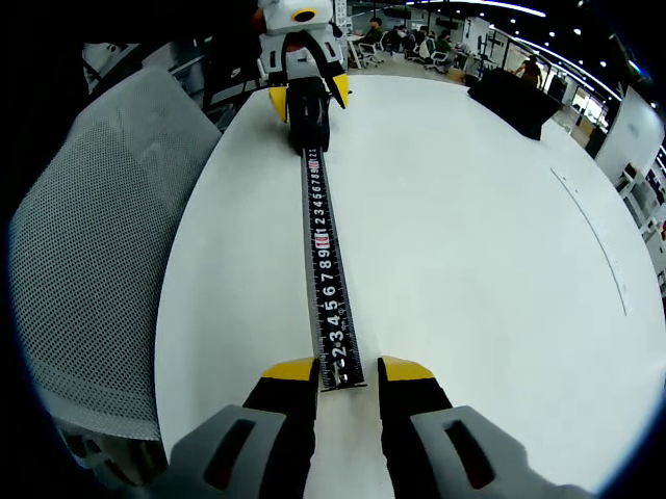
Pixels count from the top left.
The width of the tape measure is 0.03 meters.
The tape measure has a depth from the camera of 0.13 meters.
